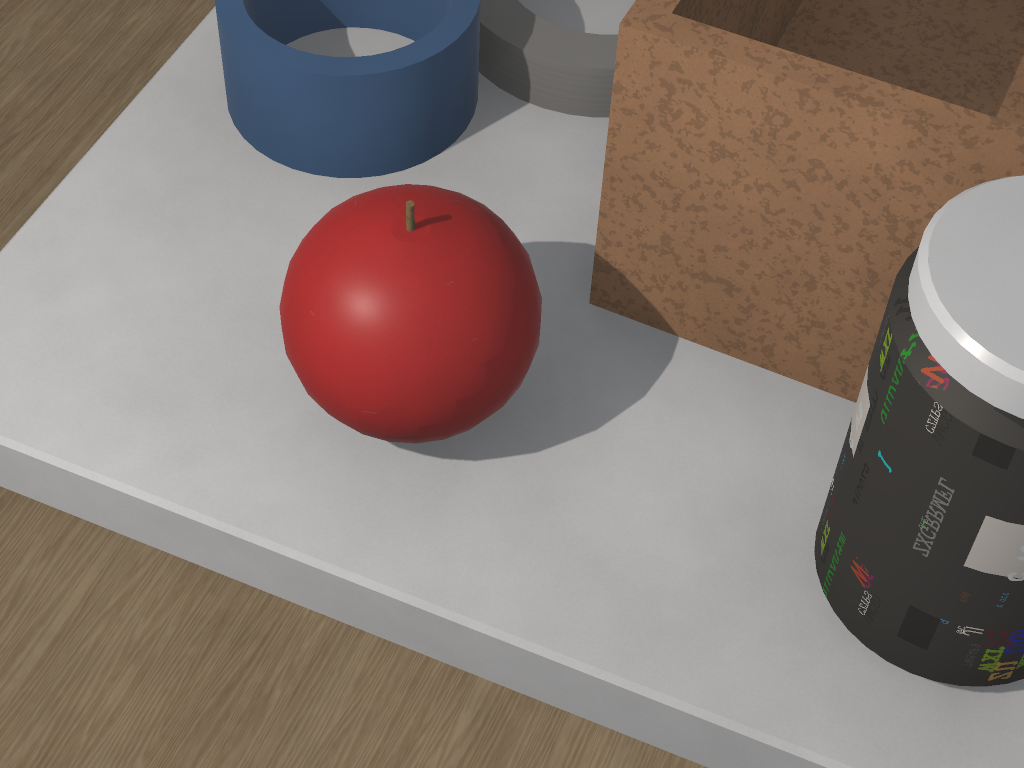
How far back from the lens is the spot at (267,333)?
56.4 cm or so.

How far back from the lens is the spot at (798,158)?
49.1 cm or so.

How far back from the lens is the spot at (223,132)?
62.5 cm or so.

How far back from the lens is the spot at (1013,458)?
40.3 cm or so.

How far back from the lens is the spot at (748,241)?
52.4 cm or so.

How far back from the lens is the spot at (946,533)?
43.4 cm or so.

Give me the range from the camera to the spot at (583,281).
Close to 58.4 cm.

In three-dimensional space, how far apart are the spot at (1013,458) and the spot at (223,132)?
About 33.7 cm apart.

